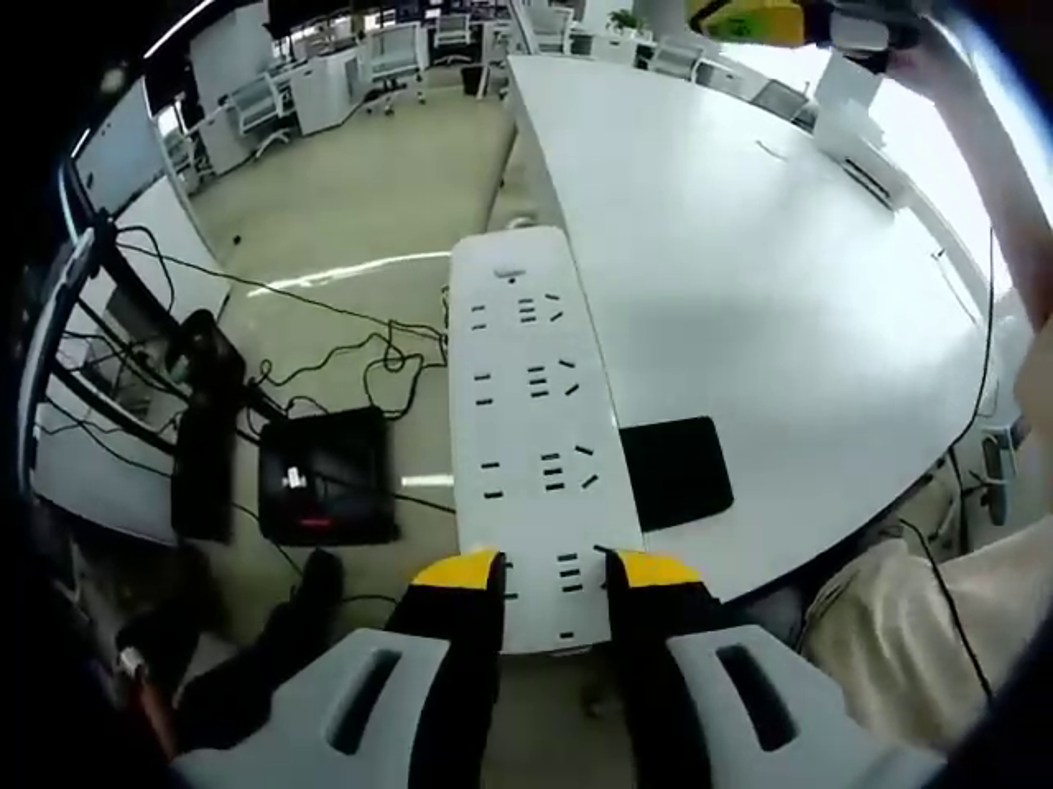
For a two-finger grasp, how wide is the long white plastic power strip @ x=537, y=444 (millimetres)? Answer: 72 mm
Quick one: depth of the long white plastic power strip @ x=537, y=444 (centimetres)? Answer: 14 cm
